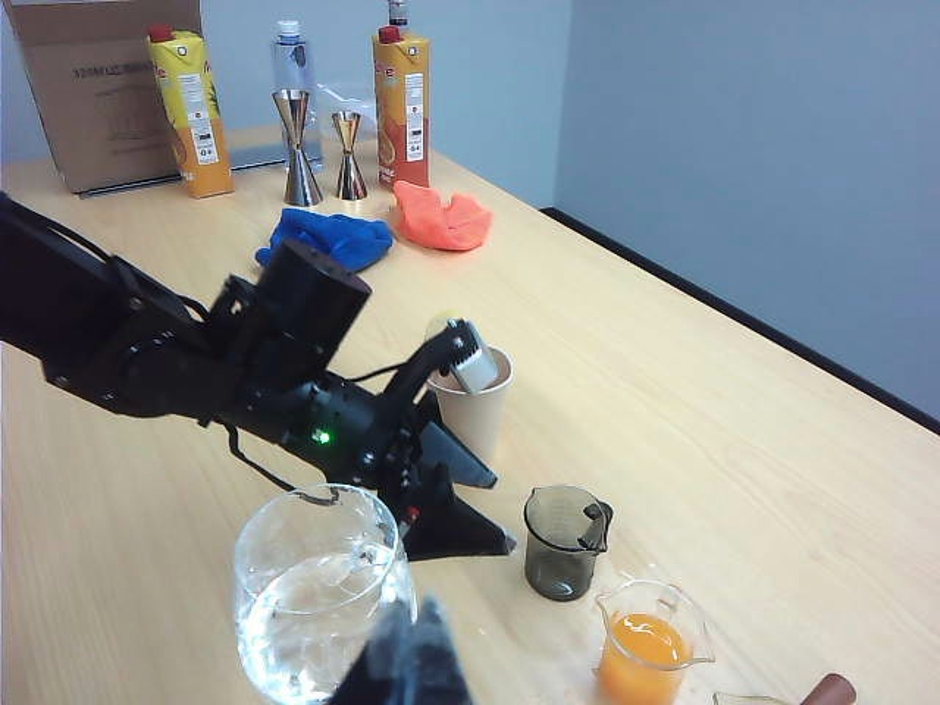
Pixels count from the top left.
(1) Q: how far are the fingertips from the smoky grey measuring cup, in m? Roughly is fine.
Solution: roughly 0.40 meters
